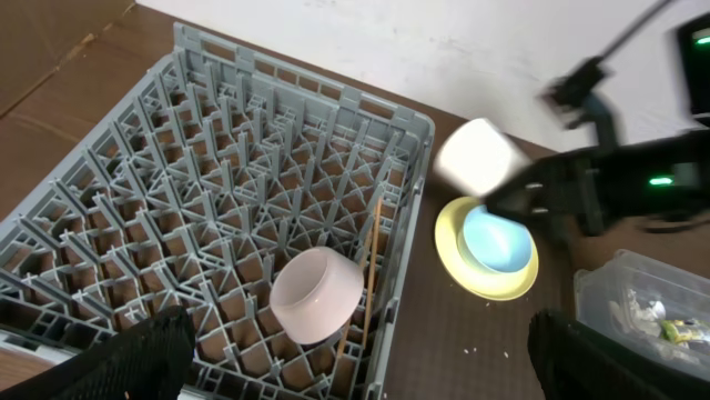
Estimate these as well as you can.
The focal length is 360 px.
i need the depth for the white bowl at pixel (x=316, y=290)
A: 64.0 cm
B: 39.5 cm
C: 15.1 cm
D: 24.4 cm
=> B
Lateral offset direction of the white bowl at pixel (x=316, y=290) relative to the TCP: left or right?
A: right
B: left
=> B
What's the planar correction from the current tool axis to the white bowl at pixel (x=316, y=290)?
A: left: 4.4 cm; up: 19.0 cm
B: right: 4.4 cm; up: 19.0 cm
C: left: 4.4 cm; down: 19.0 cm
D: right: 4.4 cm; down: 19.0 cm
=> C
